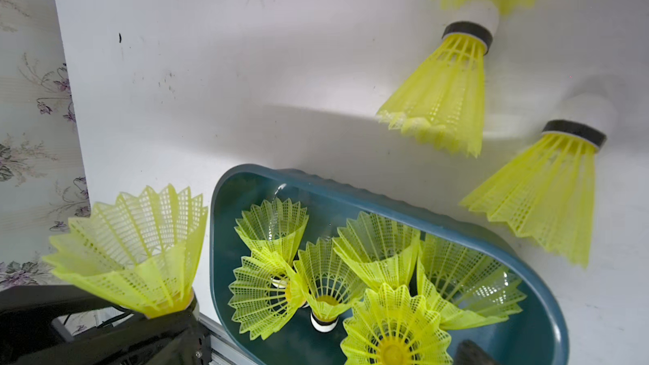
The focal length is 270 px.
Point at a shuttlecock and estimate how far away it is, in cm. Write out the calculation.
Pixel: (537, 195)
Endpoints: (522, 237), (593, 94)
Span in the image = sqrt((593 - 522)^2 + (237 - 94)^2) = 160 px
Real span: about 7.9 cm
Depth = focal length * real span / span in the image = 270 * 7.9 / 160 = 13.3 cm
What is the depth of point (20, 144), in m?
0.481
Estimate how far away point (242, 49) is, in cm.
26.1
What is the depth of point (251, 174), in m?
0.220
